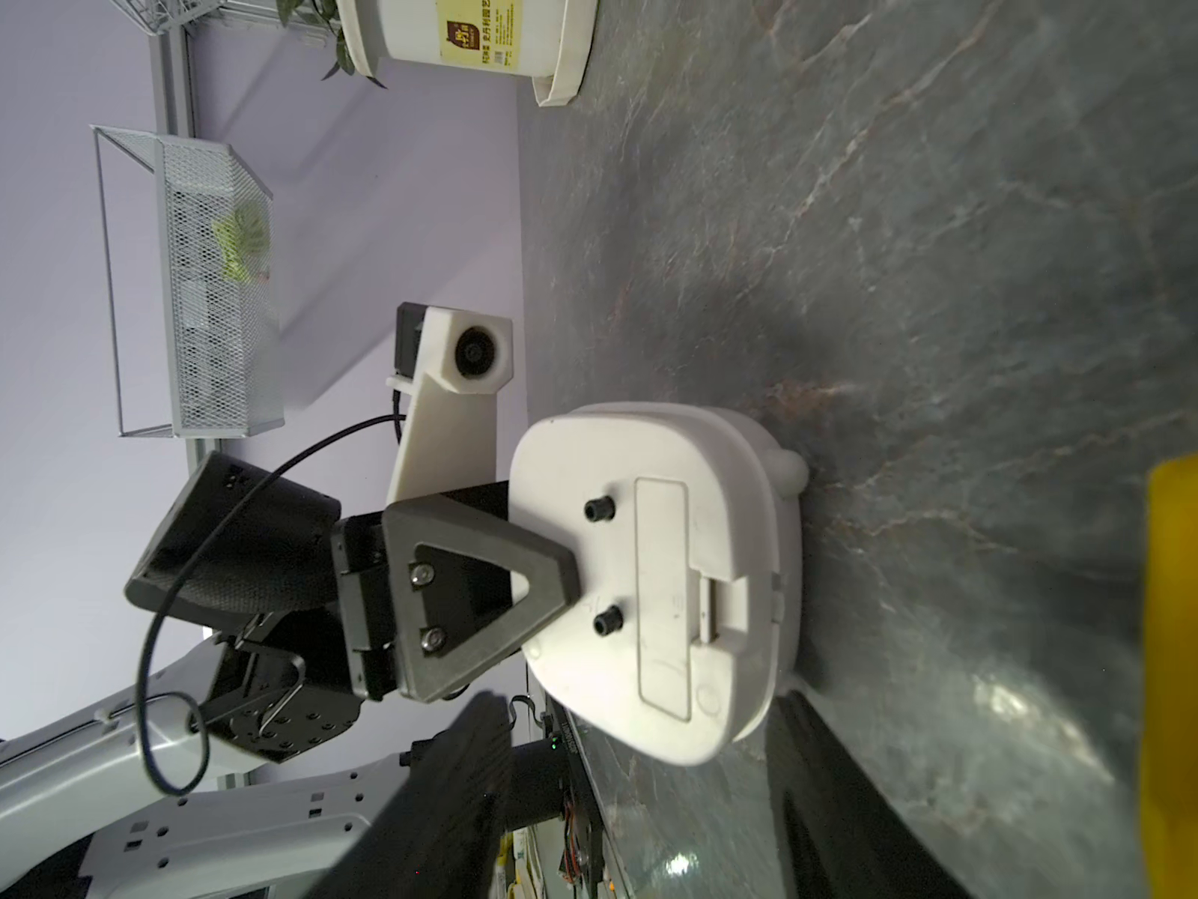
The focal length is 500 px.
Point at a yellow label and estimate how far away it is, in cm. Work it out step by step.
Pixel: (491, 32)
Opposite edges: (440, 35), (518, 35)
Size in the image = 518 - 440 = 78 px
Physical size: about 4.8 cm
Distance from the camera = focal length * physical size / size in the image = 500 * 4.8 / 78 = 30.8 cm
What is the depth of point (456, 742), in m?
0.08
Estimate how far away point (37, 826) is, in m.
0.26
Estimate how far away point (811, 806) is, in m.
0.07
